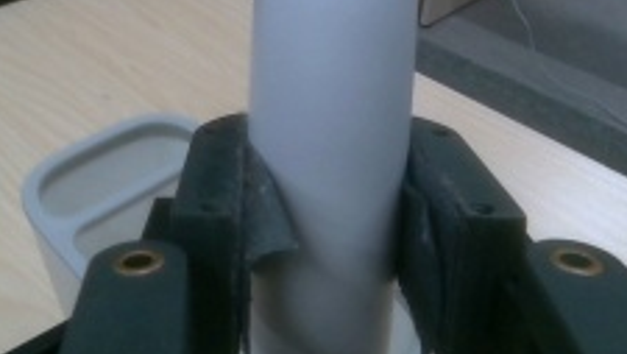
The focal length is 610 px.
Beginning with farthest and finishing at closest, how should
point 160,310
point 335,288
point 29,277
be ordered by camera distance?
point 29,277, point 335,288, point 160,310

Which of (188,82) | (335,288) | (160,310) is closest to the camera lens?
(160,310)

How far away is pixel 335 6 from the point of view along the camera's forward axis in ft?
0.266

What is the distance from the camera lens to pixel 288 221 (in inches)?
3.39

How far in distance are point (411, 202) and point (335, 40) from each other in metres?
0.026

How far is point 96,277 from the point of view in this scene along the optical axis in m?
0.065

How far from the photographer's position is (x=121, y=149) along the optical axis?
0.797 ft

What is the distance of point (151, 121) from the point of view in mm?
246

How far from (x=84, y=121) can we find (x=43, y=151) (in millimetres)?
38

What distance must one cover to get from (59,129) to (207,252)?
0.365 meters

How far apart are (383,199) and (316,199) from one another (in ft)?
0.034

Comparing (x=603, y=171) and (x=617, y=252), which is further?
(x=603, y=171)

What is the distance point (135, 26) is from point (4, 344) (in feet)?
0.985

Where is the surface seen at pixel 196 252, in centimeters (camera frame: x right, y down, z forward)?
(-1.4, 0.9, 7.3)

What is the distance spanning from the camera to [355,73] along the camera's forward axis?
0.276 ft

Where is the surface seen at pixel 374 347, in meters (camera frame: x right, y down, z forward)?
(0.009, 0.027, 0.100)

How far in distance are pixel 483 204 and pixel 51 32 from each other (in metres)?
0.490

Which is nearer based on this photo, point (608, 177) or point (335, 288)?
point (335, 288)

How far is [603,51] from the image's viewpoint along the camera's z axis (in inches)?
61.50

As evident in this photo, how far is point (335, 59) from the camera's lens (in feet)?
0.273

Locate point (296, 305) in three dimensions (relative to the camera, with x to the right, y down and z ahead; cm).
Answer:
(-0.3, 1.9, 9.4)

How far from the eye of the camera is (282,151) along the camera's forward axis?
0.088m

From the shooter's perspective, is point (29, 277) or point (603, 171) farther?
point (603, 171)
